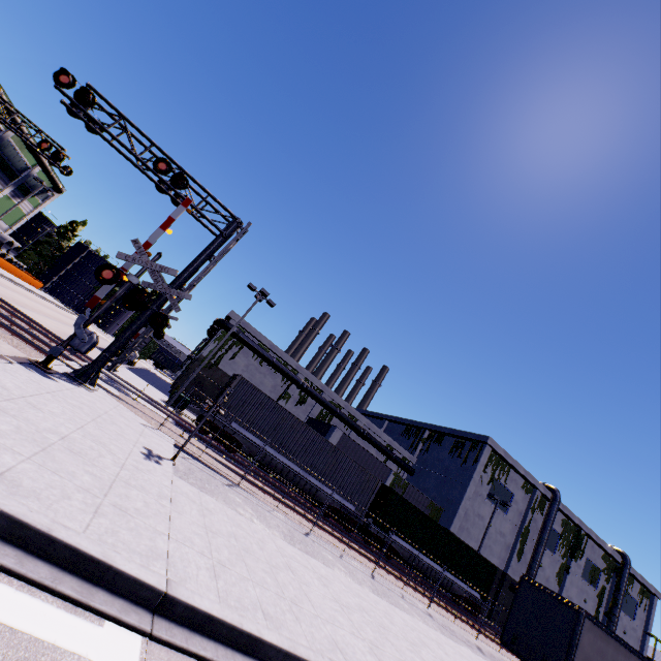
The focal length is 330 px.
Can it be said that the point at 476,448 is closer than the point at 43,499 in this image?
No

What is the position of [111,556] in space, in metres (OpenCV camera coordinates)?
(-2.74, 2.82, 4.13)

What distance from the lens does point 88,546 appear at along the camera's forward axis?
13.2 ft

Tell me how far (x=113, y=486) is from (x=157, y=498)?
1127mm

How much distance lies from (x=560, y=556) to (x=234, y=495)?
4826 centimetres

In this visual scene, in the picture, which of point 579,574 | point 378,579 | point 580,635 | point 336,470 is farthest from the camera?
point 579,574

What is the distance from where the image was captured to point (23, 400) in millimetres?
6953

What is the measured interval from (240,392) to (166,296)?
8.43 meters

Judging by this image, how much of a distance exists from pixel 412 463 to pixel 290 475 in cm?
2909

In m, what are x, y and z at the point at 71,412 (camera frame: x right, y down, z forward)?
(-6.46, 2.05, 8.26)

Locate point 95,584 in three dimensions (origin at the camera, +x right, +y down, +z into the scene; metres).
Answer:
(-2.77, 2.99, 3.89)

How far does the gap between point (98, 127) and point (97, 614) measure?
1686 cm

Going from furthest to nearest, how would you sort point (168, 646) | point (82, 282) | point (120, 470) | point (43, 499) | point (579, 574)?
point (82, 282), point (579, 574), point (120, 470), point (43, 499), point (168, 646)

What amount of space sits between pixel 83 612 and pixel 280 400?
35242mm

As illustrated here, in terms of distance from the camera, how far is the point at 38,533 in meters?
3.77

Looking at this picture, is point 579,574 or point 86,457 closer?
point 86,457

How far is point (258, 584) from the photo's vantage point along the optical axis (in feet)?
20.4

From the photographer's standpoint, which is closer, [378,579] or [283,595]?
[283,595]

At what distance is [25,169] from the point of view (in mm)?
45438

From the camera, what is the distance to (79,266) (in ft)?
229

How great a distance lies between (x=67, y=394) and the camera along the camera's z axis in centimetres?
952

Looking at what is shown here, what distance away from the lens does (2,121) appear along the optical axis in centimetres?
1953

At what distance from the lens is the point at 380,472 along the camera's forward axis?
3388 centimetres
